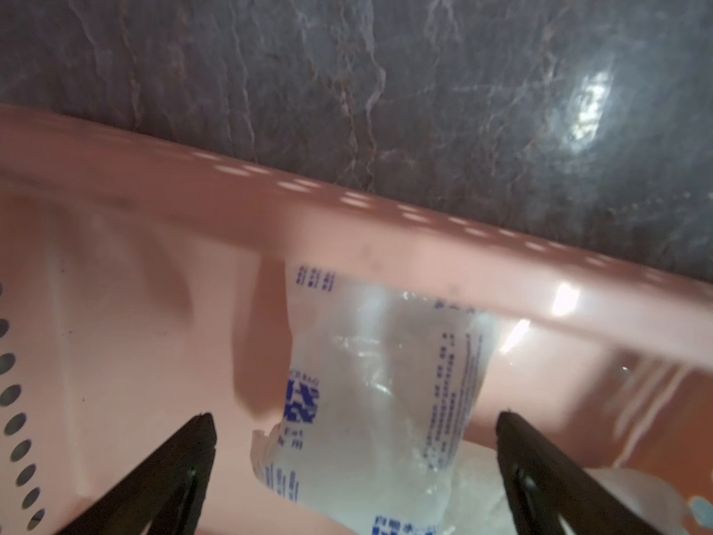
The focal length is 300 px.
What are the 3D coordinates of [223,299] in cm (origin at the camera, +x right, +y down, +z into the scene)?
(-5.4, 1.2, 12.0)

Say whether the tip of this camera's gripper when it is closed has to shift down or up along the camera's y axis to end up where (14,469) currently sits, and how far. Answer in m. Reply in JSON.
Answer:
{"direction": "down", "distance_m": 0.030}

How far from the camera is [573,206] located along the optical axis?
103mm

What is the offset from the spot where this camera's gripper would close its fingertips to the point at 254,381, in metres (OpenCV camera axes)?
(-0.044, -0.002, 0.037)

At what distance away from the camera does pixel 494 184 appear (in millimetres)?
102

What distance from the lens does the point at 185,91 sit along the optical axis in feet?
0.32

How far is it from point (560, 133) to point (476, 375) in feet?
0.25

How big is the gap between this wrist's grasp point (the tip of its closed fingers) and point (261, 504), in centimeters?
10.9

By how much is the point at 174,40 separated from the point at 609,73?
0.443 ft

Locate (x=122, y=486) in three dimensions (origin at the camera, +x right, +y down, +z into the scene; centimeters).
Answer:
(-5.1, 4.5, 6.5)

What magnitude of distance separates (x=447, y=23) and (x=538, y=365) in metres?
0.12

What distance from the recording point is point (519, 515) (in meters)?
0.08

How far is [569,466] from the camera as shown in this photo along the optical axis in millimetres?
75

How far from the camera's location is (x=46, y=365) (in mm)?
129

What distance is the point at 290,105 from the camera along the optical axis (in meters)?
0.10

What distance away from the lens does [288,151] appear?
10.2 cm

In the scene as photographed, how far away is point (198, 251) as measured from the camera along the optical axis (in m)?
0.11

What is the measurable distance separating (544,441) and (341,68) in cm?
11.8

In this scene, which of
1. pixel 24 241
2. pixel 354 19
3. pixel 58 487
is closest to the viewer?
pixel 354 19

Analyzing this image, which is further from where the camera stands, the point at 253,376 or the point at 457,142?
the point at 253,376

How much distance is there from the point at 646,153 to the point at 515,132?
0.136 feet

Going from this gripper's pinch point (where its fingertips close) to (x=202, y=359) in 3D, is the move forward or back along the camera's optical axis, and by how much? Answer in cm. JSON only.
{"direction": "forward", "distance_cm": 3.5}

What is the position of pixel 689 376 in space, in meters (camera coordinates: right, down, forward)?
(0.128, 0.039, 0.118)

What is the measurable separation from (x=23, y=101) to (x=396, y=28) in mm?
132

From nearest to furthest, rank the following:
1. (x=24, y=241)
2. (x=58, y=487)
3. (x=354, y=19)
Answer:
1. (x=354, y=19)
2. (x=24, y=241)
3. (x=58, y=487)

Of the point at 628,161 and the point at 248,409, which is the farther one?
the point at 248,409
